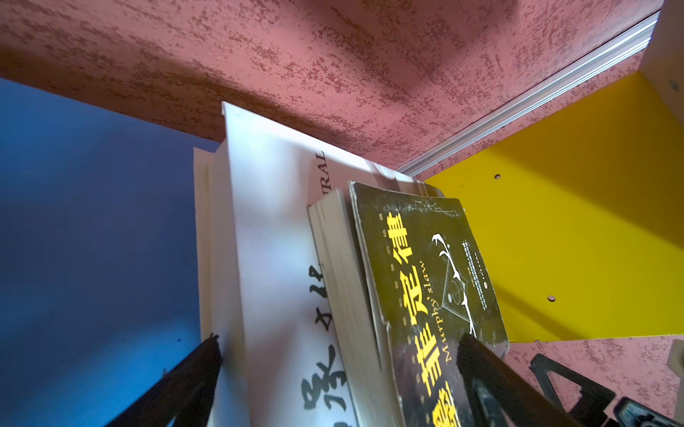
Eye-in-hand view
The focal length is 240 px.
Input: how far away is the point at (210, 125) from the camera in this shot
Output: 267 millimetres
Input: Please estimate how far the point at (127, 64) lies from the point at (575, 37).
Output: 569 millimetres
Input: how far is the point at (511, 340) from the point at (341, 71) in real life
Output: 336 millimetres
